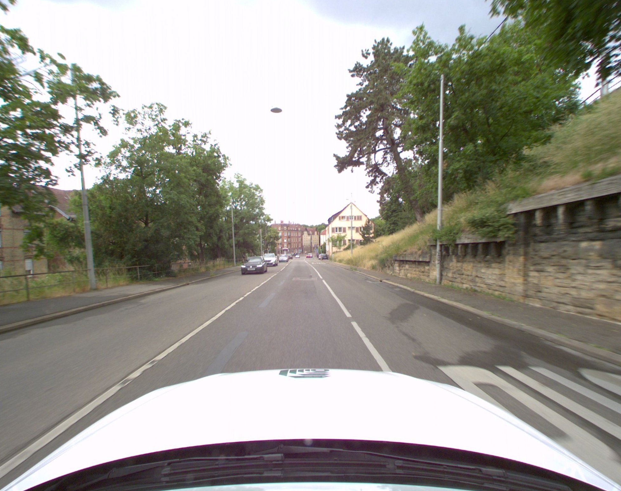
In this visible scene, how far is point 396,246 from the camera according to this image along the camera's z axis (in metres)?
20.2

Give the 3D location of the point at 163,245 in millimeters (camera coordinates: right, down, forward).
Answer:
(-9262, 2, 18863)

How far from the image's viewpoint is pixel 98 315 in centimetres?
814

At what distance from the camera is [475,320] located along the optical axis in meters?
7.09

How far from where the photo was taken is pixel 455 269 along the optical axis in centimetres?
1219

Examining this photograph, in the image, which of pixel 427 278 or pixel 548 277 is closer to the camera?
pixel 548 277

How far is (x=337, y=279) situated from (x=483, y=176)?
8890 mm

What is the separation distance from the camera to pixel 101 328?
21.5 feet

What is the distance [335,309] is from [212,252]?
1326 inches

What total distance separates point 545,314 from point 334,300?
532 cm

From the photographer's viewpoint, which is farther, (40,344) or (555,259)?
(555,259)

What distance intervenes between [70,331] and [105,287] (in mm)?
8239

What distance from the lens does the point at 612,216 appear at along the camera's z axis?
6177mm

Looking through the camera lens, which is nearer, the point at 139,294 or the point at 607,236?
the point at 607,236

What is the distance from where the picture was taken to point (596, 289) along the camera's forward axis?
6400 millimetres

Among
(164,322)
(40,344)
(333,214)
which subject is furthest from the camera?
(333,214)

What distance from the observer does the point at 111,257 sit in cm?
1549

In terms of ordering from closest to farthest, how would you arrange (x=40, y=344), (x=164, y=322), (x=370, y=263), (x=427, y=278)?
1. (x=40, y=344)
2. (x=164, y=322)
3. (x=427, y=278)
4. (x=370, y=263)

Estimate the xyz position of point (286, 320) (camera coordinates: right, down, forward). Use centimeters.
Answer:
(-57, 169, 695)

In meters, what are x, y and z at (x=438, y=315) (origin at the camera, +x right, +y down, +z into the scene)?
(3.14, 1.70, 7.64)

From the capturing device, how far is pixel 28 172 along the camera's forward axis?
9.75 m

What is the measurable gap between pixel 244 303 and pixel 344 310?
3.28 meters

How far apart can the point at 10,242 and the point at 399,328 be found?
1630 inches
